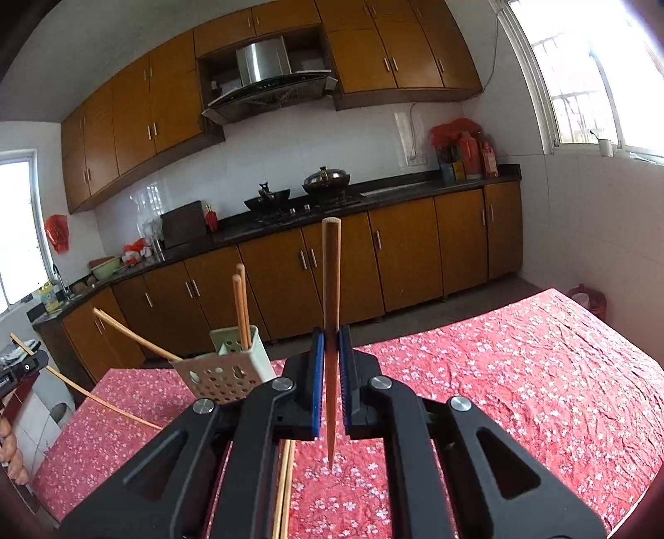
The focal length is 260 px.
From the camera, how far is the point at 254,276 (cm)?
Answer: approx. 147.0 centimeters
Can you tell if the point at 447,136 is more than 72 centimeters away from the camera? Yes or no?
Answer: yes
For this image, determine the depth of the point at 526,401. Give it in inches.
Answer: approx. 9.5 inches
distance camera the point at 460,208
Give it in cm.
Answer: approx. 142.3 centimeters
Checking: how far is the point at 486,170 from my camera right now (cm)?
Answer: approx. 148.0 centimeters
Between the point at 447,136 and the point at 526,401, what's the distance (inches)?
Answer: approx. 76.6 inches
